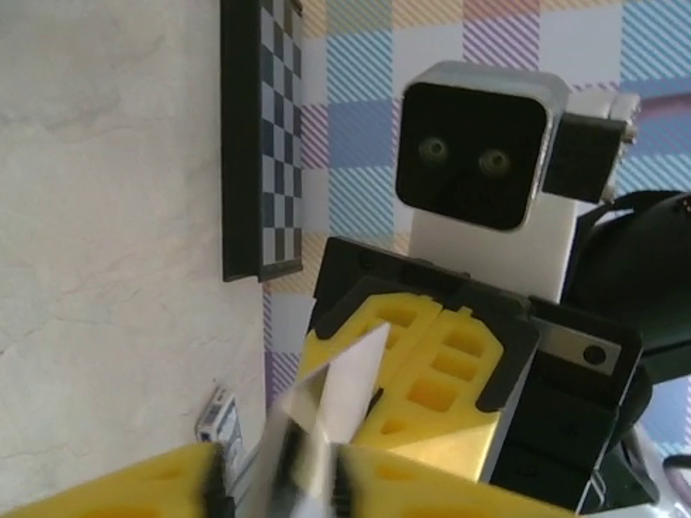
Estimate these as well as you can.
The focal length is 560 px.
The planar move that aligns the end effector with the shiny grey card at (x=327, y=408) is 9 mm to the right and 4 mm up.
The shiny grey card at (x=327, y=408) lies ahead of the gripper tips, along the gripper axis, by 11 mm.
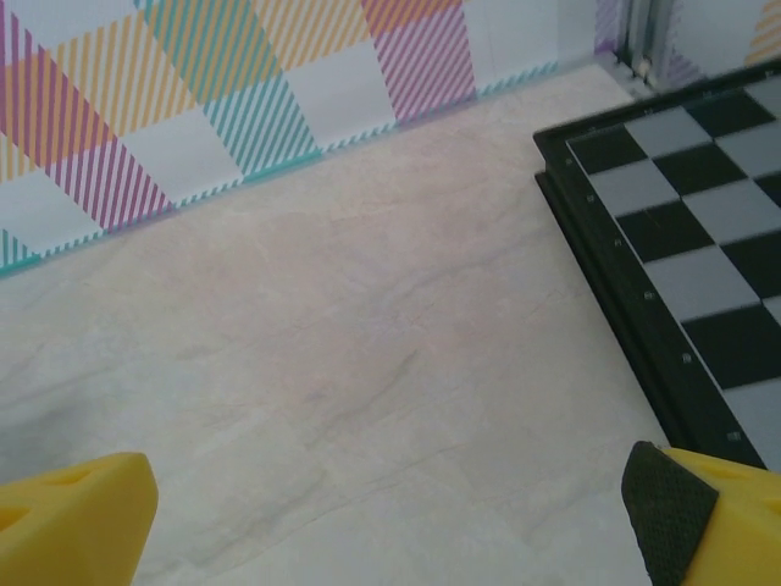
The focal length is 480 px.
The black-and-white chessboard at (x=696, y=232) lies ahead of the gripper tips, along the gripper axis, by 189 mm.
